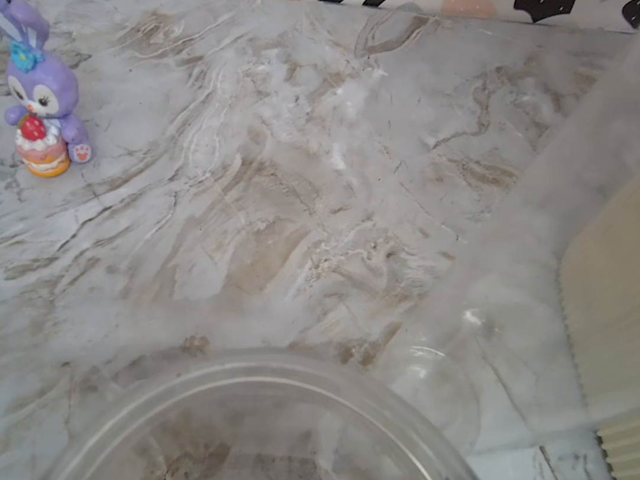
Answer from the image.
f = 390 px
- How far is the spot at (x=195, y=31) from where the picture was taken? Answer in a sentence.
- Looking through the camera, the spot at (x=195, y=31) is about 338 millimetres away.
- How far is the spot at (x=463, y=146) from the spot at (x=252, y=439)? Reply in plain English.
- Straight-line distance, the spot at (x=463, y=146) to the spot at (x=252, y=439): 235 millimetres.
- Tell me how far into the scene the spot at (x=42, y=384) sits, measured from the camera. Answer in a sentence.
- The spot at (x=42, y=384) sits 160 millimetres from the camera.
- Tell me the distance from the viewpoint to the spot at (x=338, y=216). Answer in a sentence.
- In this image, the depth of the spot at (x=338, y=216) is roughly 247 millimetres.
